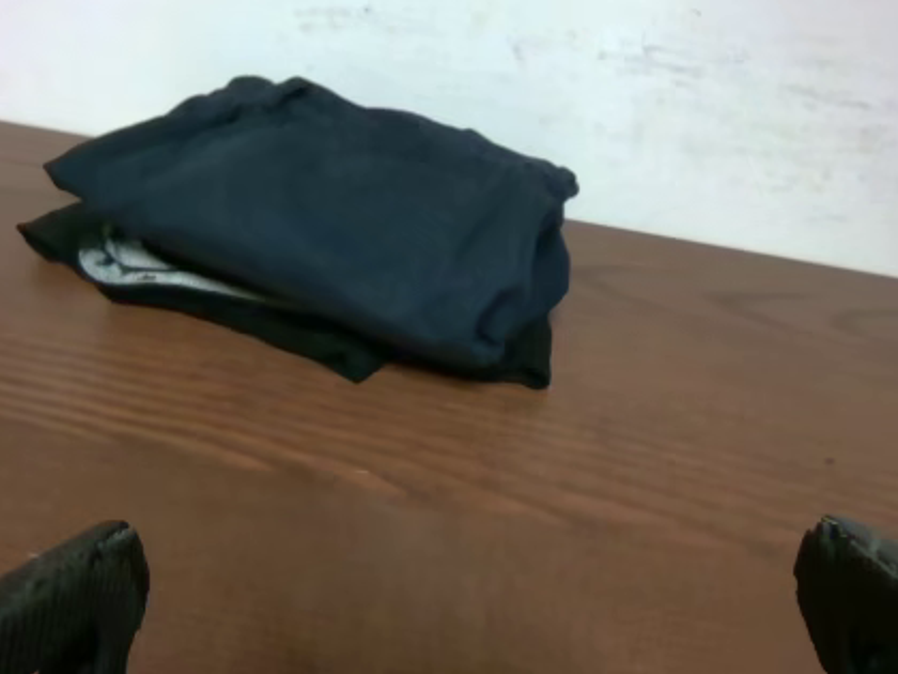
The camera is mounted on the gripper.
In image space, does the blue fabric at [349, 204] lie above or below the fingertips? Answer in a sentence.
The blue fabric at [349, 204] appears above the fingertips in the photo.
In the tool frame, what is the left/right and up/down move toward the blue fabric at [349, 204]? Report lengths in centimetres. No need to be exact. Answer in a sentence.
The alignment correction needed for the blue fabric at [349, 204] in the gripper's own frame is 7 cm to the left and 4 cm down.
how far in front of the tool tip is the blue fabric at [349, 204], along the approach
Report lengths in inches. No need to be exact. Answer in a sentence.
For the fingertips to be even with the blue fabric at [349, 204], the arm must advance 11 in.
